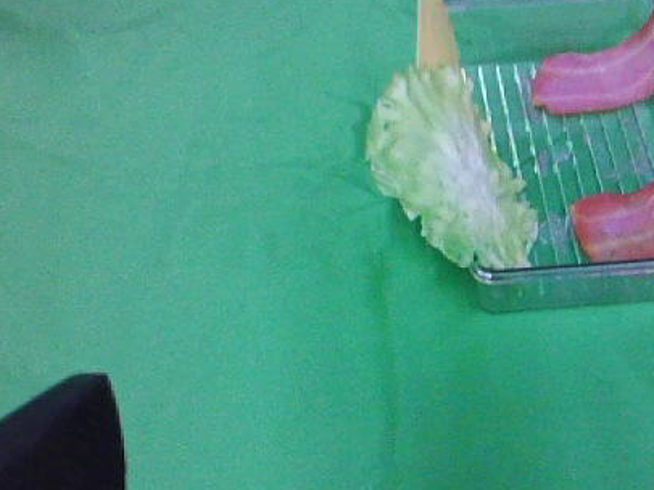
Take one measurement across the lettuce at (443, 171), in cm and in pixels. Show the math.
Real size ≈ 10.3 cm
Opposite edges: (393, 78), (497, 268)
Size in pixels = sqrt((497 - 393)^2 + (268 - 78)^2) = 217 px
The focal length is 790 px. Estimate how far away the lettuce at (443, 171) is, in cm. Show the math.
Distance = focal length * real size / size in pixels = 790 * 10.3 / 217 = 37.5 cm
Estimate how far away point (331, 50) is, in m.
0.504
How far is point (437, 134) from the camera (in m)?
0.384
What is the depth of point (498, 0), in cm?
47.0
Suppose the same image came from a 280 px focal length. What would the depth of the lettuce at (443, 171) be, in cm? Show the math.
Distance = focal length * real size / size in pixels = 280 * 10.3 / 217 = 13.3 cm
